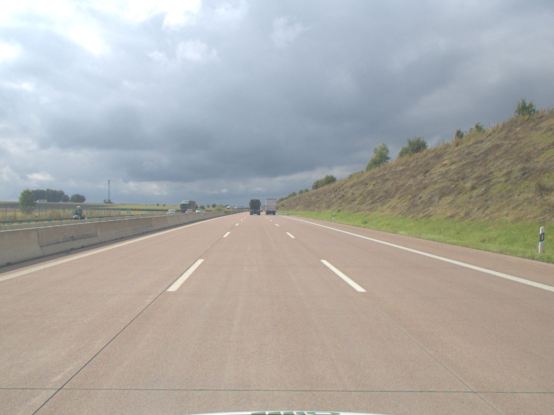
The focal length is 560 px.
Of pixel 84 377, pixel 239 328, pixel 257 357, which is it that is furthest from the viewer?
pixel 239 328

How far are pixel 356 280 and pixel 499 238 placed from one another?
54.4 feet

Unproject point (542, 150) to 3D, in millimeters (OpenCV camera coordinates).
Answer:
(18775, -3835, 39853)

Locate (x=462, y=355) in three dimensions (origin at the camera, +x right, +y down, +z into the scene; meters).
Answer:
(1.93, 1.47, 5.87)

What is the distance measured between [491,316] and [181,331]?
4.40 m

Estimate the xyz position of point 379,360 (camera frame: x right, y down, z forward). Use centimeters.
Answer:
(105, 150, 575)

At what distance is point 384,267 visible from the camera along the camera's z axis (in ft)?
47.8

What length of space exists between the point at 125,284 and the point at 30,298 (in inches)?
76.5

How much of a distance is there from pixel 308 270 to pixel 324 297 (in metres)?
3.96

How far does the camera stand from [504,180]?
3937cm

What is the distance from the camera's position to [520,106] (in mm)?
63376

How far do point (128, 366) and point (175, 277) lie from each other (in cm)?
661

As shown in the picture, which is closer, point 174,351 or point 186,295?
point 174,351

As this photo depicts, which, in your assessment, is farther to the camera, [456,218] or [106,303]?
[456,218]

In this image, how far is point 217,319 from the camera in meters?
7.63

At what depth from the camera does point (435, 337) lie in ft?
22.0

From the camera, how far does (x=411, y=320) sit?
7769mm

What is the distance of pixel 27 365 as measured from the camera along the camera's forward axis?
534 cm

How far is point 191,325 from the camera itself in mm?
7146

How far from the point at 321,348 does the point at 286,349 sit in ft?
1.32

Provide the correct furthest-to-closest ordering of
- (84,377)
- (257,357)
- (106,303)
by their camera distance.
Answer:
1. (106,303)
2. (257,357)
3. (84,377)

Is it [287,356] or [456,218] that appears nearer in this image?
[287,356]

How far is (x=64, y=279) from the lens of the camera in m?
11.5
